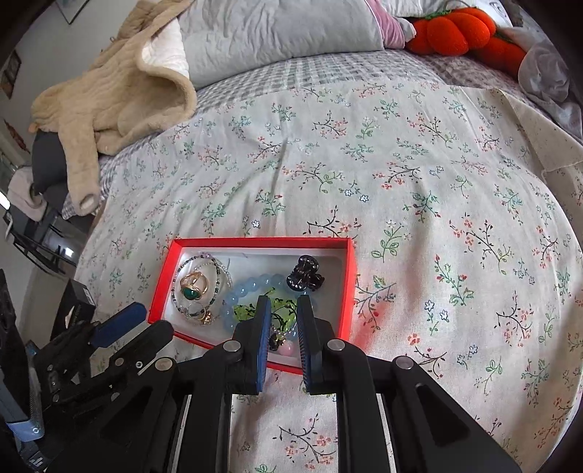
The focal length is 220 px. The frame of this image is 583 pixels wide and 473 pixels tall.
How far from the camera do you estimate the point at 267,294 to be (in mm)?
170

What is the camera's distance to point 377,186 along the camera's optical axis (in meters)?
0.225

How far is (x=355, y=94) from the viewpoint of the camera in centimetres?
29.2

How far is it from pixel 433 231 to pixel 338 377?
0.177 metres

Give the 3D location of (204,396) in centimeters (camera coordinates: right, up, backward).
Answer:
(-2.4, -4.5, -5.3)

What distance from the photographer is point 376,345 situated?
0.157 metres

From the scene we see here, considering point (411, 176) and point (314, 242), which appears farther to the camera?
point (411, 176)

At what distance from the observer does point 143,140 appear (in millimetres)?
485

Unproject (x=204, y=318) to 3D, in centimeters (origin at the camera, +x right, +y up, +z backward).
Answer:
(-7.1, -6.4, -18.2)

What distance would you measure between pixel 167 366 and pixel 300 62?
0.679m

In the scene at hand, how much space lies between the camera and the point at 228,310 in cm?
17.4

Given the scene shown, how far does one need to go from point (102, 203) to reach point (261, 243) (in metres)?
0.797

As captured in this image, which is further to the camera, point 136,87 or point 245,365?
point 136,87

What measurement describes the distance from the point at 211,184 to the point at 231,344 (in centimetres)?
31.6

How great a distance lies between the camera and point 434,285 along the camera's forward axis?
0.160m

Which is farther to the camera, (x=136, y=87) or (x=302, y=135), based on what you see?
(x=136, y=87)

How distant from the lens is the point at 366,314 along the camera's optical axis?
176mm

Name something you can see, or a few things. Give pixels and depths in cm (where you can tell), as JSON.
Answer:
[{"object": "pale blue bead bracelet", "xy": [251, 284]}, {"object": "beige fleece blanket", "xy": [120, 91]}, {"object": "red box", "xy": [254, 241], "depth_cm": 18.3}, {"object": "green stone", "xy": [192, 291], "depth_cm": 18.9}, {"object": "green bead strand", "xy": [242, 310]}]
